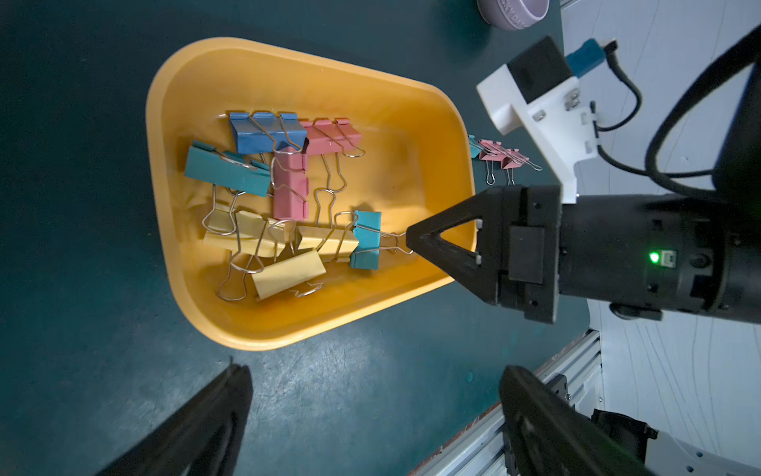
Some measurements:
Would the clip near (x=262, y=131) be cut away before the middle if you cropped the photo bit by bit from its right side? no
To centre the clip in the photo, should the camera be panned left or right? left
